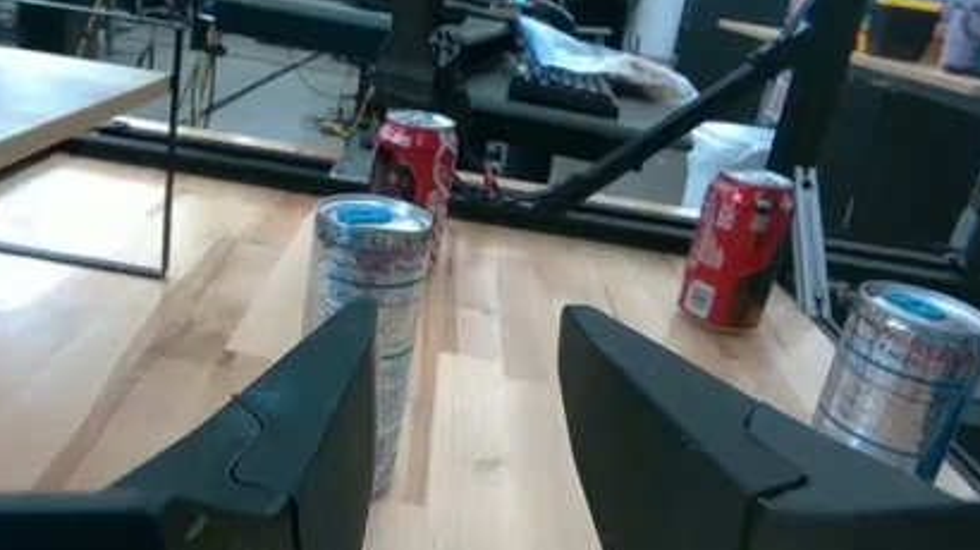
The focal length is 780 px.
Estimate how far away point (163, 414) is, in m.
0.404
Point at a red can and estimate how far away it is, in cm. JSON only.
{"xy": [746, 204], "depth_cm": 57.3}
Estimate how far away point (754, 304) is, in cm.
60.2
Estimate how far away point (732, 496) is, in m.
0.061
